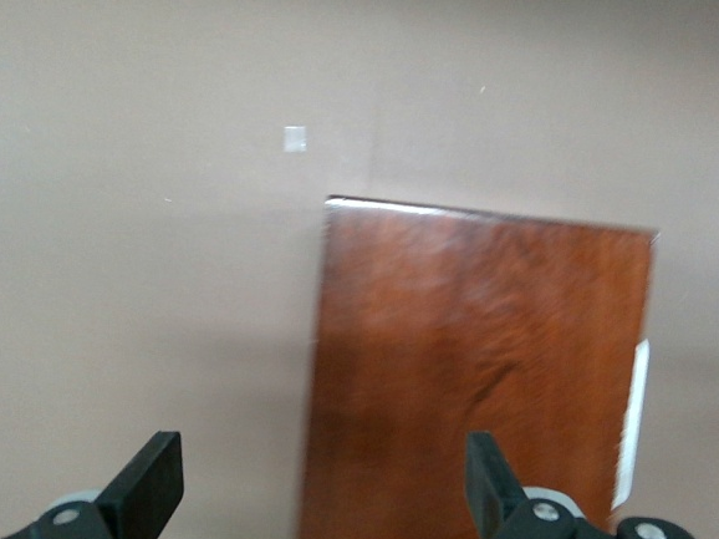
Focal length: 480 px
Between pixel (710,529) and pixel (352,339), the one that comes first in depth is pixel (352,339).
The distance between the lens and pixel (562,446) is 384 millimeters.
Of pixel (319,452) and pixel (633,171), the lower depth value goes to pixel (319,452).
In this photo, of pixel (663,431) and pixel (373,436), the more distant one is pixel (663,431).
